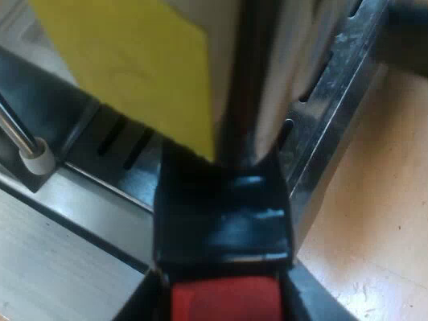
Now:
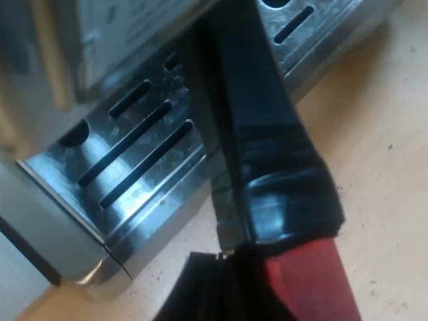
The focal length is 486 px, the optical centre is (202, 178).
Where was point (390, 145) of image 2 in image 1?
out of view
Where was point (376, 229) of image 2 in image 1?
out of view
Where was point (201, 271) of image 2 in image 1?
on the gripper
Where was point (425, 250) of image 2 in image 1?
out of view
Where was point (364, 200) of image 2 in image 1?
out of view
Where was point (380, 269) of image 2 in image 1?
out of view
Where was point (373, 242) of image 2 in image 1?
out of view
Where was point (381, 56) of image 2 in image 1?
out of view
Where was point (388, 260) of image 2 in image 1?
out of view
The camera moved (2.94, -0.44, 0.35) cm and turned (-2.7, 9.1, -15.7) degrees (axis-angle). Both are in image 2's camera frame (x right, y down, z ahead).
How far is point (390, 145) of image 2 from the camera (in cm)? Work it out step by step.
Same point in image 1: out of view, so can't triangulate
Depth: about 35.3 cm
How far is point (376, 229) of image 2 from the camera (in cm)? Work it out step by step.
Same point in image 1: out of view, so can't triangulate
Depth: about 33.5 cm
